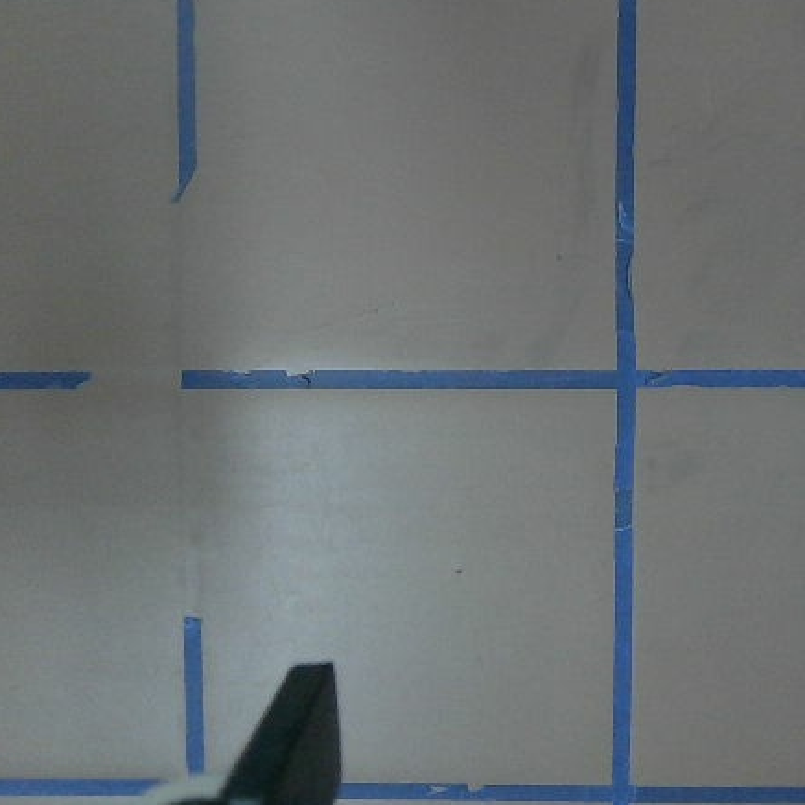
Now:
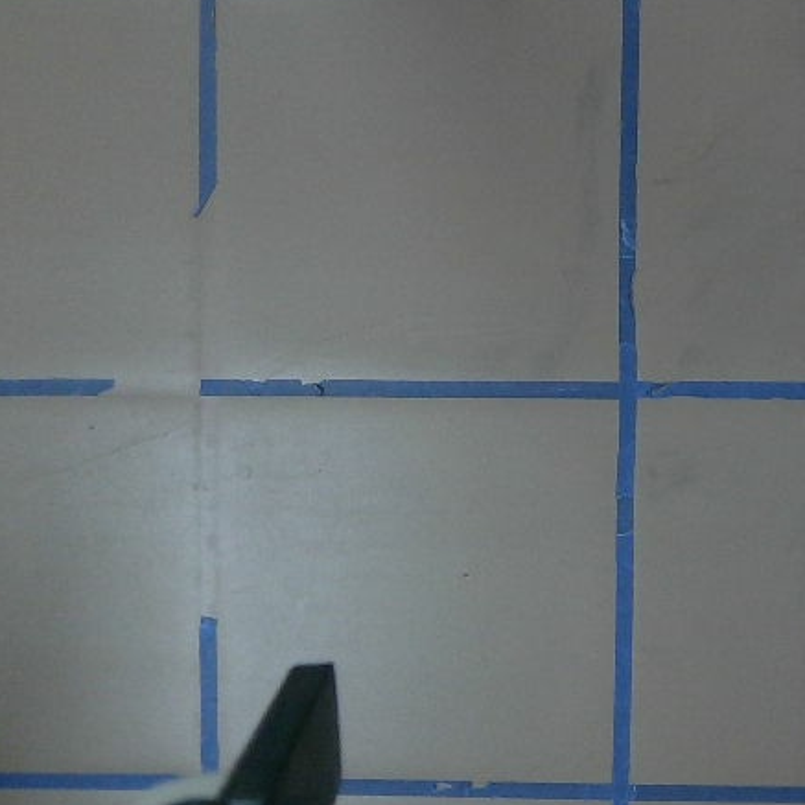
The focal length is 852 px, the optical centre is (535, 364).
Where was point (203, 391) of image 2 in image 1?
[185, 383]
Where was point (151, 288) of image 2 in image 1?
[130, 276]
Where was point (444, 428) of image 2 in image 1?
[436, 420]
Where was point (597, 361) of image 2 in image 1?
[594, 350]
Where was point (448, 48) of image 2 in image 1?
[436, 24]
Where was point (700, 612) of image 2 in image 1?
[702, 608]
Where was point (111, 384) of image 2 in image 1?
[88, 376]
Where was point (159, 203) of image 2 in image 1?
[136, 188]
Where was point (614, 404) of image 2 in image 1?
[612, 394]
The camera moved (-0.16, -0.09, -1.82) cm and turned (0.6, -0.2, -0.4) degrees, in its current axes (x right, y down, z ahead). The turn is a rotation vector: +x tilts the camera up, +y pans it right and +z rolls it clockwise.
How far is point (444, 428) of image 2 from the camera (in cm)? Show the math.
Same point in image 1: (436, 420)
Lens distortion: small
Without the rotation = (436, 420) rotated by (-0.6, 0.2, 0.4) degrees = (439, 428)
Shift in x = 439 − 444 = -5 px, too small to triangulate
Depth ≈ 49.8 cm
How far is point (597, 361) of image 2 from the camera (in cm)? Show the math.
Same point in image 1: (594, 350)
Lens distortion: small
Without the rotation = (594, 350) rotated by (-0.6, 0.2, 0.4) degrees = (597, 359)
Shift in y = 359 − 361 = -2 px, too small to triangulate
Depth ≈ 49.5 cm
